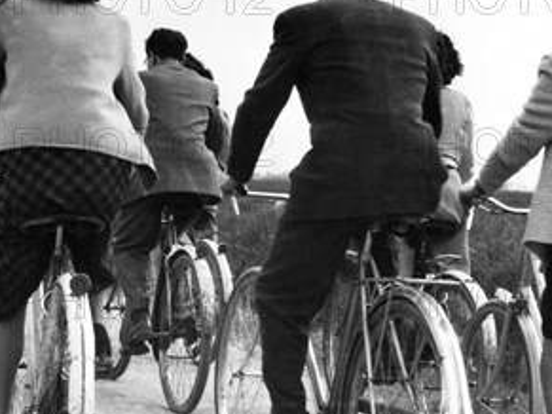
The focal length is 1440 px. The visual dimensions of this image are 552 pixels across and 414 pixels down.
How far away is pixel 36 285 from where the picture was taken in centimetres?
543

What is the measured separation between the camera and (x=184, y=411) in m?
7.81

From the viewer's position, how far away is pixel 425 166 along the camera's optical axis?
16.8 ft

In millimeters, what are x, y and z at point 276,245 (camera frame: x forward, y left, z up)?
(5326, 0, -144)

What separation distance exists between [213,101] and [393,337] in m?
3.66

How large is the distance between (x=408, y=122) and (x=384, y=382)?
0.95m

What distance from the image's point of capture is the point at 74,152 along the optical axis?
523 cm

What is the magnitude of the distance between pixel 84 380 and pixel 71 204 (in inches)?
26.5

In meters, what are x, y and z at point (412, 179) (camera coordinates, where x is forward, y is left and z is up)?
(5.11, -0.48, 0.10)

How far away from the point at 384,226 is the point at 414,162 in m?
0.31

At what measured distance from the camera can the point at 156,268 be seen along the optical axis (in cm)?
836

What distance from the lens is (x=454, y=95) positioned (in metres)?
7.77

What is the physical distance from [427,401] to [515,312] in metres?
0.95

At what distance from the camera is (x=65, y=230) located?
5379 mm

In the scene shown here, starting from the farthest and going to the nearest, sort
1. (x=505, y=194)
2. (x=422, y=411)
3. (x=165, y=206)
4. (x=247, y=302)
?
(x=505, y=194) → (x=165, y=206) → (x=247, y=302) → (x=422, y=411)

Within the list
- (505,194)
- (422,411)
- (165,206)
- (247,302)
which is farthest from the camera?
(505,194)

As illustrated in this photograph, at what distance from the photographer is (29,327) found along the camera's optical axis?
18.3 feet

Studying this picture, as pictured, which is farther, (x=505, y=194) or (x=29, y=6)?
(x=505, y=194)

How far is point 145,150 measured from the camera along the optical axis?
5528 mm

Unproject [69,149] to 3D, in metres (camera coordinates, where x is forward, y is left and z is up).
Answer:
(5.22, 0.75, 0.21)

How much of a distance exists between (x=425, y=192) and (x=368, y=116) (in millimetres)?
337

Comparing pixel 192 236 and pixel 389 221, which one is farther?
pixel 192 236

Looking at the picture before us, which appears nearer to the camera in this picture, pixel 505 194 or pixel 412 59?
pixel 412 59
